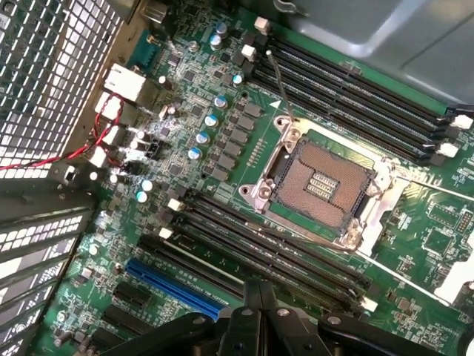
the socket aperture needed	2.3 inches
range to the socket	8.3 inches
